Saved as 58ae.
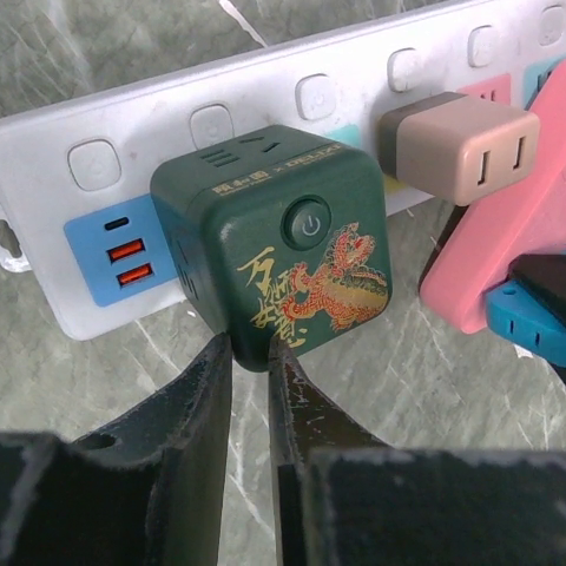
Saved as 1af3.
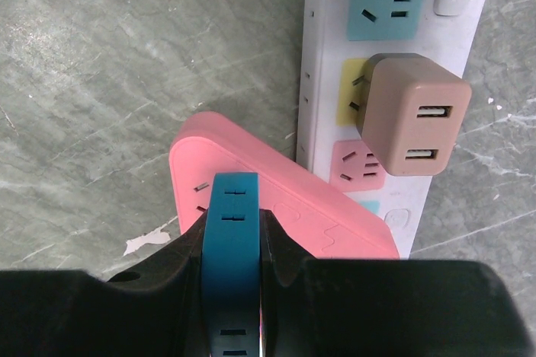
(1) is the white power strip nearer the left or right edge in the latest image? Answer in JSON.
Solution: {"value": "right"}
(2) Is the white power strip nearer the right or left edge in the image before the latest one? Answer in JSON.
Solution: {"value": "left"}
